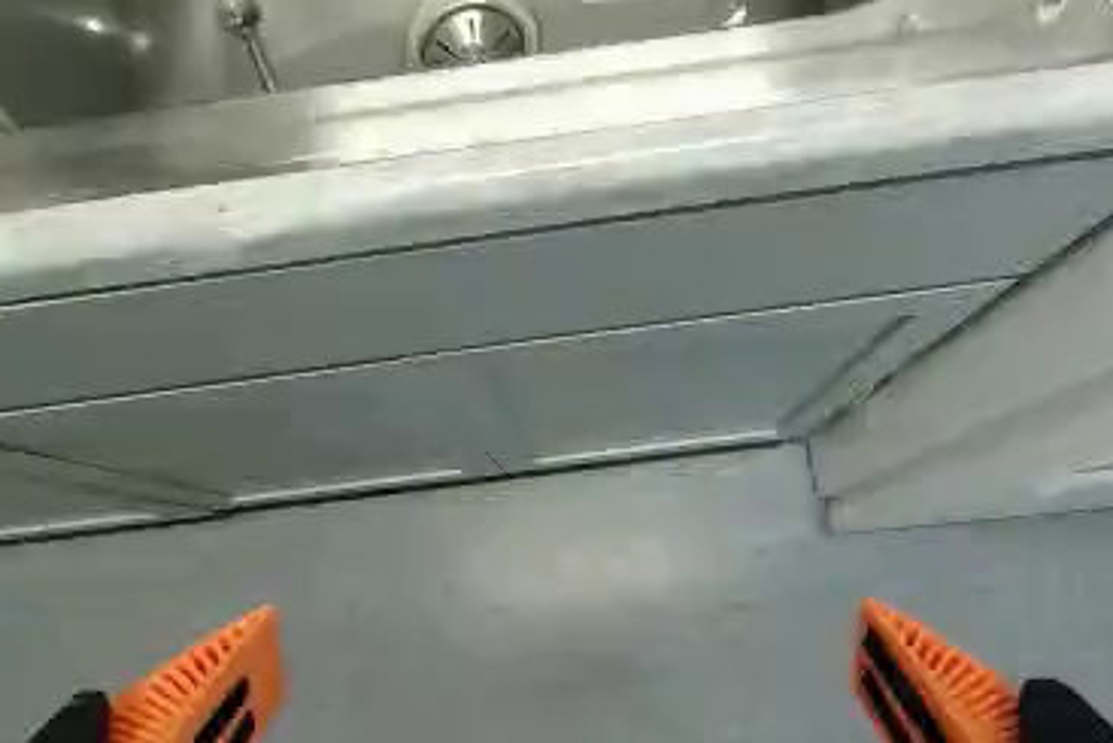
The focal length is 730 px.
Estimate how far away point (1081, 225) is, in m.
0.436
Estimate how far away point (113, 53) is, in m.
0.496
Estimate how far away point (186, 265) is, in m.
0.352
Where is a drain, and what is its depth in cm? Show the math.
Position in the image: (468, 25)
Edges: (410, 31), (528, 18)
Size in pixels = sqrt((528 - 410)^2 + (31 - 18)^2) = 119 px
Real size ≈ 9.7 cm
Depth = focal length * real size / size in pixels = 730 * 9.7 / 119 = 59.5 cm
